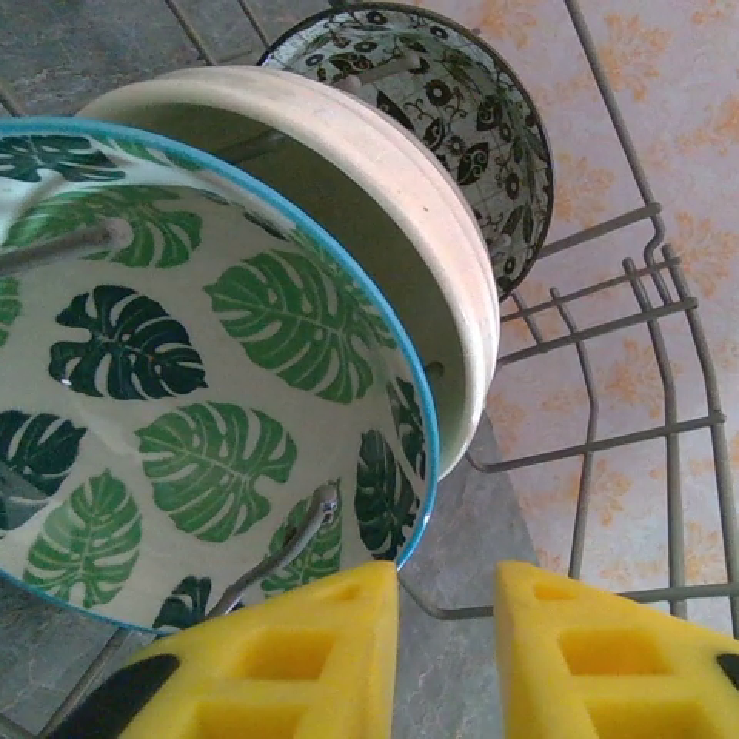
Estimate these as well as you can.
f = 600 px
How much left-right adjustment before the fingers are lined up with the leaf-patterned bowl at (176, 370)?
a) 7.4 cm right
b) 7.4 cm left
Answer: b) 7.4 cm left
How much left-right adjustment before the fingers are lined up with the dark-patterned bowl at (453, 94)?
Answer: 0.3 cm right.
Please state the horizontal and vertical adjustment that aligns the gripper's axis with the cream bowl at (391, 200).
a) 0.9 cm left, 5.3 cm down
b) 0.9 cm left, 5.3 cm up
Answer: b) 0.9 cm left, 5.3 cm up
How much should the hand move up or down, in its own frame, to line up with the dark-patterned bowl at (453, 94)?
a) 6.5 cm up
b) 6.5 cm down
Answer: a) 6.5 cm up
